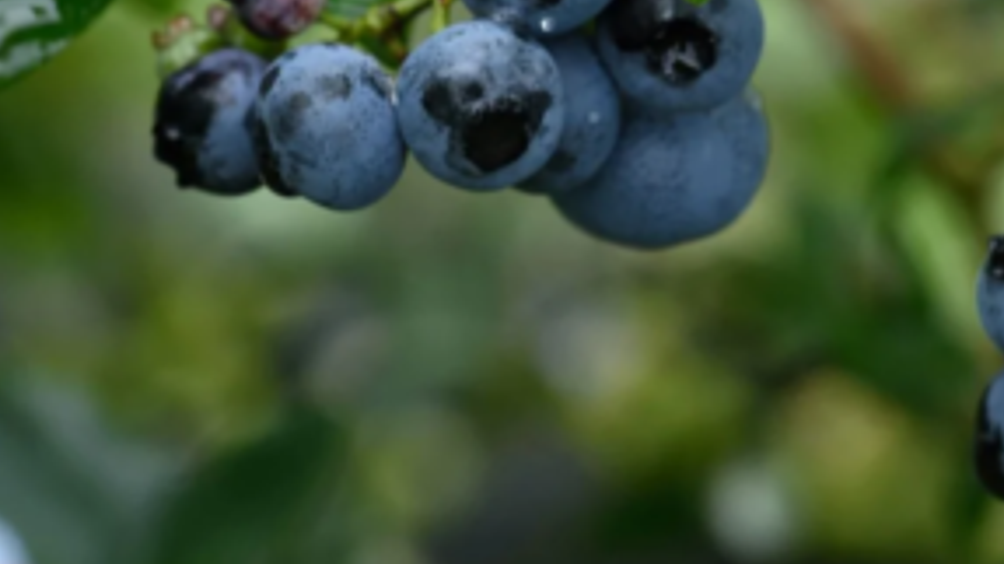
> Next: overall length of the blueberry located at [673, 176]. Use inches. Leave out the unit.
0.7
> Estimate how far the blueberry located at [673, 176] lies from the cluster of blueberries located at [505, 71] in the physical scene. Use inches. Leave out the unit.
0.9
